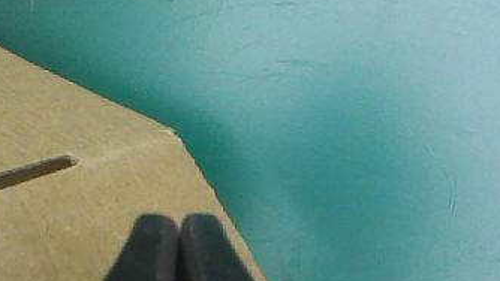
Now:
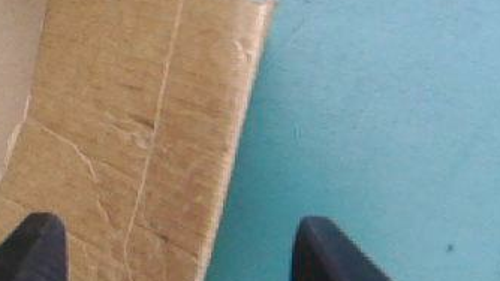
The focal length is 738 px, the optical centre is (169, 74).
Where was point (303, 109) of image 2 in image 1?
out of view
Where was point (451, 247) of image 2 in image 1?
out of view
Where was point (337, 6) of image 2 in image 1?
out of view
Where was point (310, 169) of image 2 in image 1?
out of view
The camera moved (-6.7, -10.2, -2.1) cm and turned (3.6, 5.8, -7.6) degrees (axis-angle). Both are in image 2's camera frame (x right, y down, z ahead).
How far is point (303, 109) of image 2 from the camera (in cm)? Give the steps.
In image 1: out of view, so can't triangulate
Estimated depth ≈ 31.2 cm
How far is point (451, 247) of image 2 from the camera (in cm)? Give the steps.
In image 1: out of view, so can't triangulate
Estimated depth ≈ 29.9 cm
